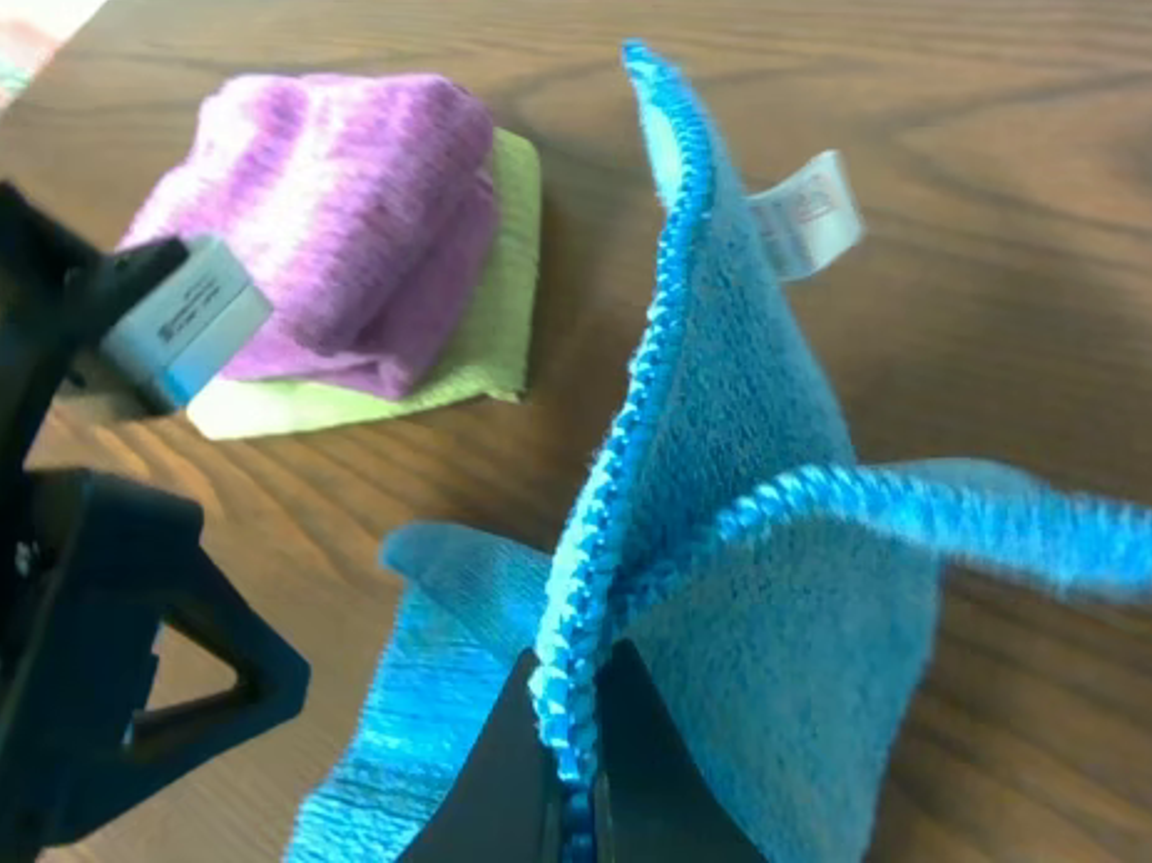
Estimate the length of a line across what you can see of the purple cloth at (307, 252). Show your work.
Physical size: about 12.2 cm
Endpoints: (292, 377), (329, 76)
Apparent size = sqrt((329 - 292)^2 + (377 - 76)^2) = 303 px
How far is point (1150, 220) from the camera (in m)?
0.265
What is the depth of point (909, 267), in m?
0.289
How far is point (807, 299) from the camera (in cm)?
29.8
